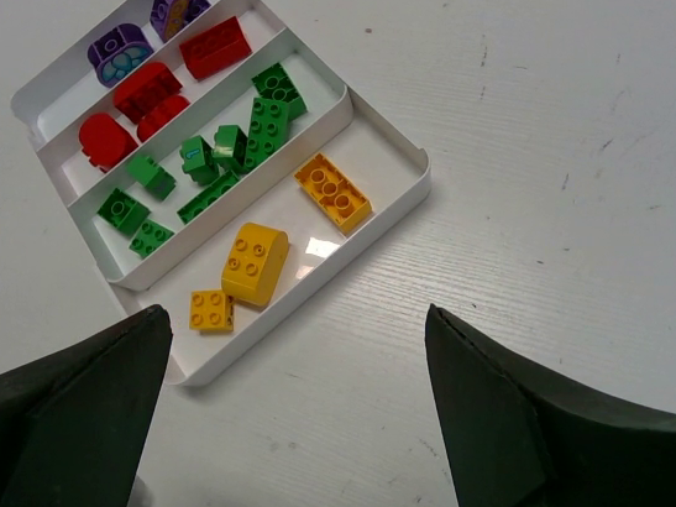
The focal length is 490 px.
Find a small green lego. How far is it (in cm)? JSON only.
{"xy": [124, 212], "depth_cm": 44.2}
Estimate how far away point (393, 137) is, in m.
0.407
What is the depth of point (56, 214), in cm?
49.0
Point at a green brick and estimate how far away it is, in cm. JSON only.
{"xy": [228, 181], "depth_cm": 43.6}
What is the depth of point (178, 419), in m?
0.401
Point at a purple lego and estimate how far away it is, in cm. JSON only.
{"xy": [124, 48], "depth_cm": 46.8}
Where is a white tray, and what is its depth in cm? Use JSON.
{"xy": [387, 168], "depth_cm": 41.4}
